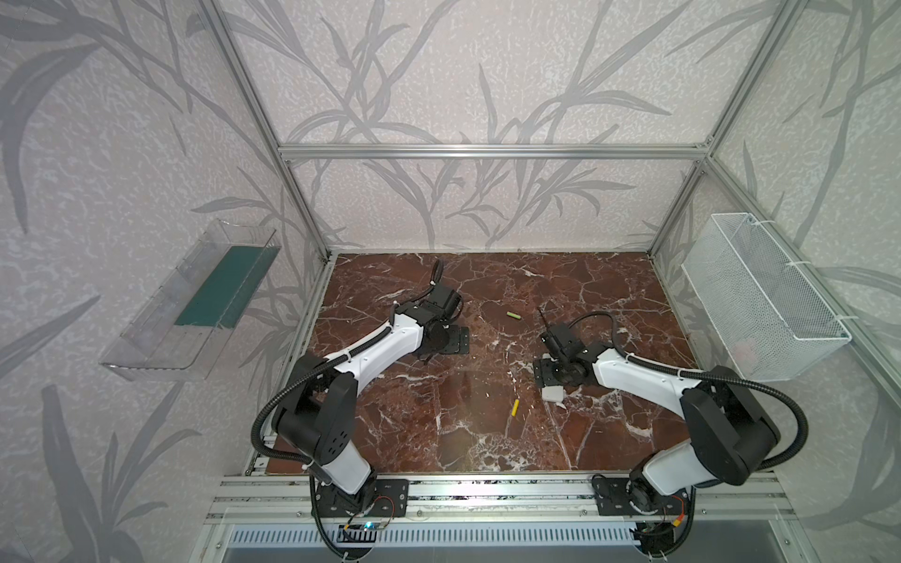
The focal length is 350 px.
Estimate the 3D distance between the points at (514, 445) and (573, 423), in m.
0.162
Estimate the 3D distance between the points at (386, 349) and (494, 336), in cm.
51.6
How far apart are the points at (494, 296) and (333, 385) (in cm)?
72.5
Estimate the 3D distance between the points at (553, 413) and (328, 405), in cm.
60.5
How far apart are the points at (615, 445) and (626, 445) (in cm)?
2.9
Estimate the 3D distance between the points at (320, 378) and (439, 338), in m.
0.287
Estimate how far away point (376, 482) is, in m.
0.680
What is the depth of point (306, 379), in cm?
44.2
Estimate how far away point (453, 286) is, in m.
1.158
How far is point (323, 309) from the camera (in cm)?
109.6
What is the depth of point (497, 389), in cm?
92.4
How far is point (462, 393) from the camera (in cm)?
91.4
